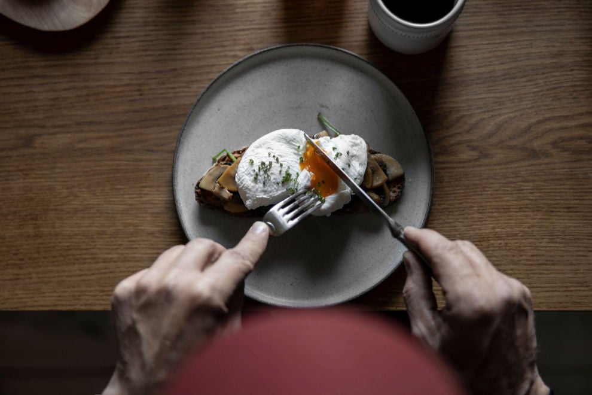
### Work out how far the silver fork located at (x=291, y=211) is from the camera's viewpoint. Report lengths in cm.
About 67.0 cm from the camera.

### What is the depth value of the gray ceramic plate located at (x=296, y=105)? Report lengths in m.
I'd say 0.720 m.

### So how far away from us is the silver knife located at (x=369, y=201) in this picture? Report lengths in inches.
It's about 26.0 in away.

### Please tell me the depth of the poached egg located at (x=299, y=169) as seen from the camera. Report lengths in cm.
Estimated at 68.9 cm.

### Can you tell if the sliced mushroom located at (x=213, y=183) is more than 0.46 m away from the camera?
yes

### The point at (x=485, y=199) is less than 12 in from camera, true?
no

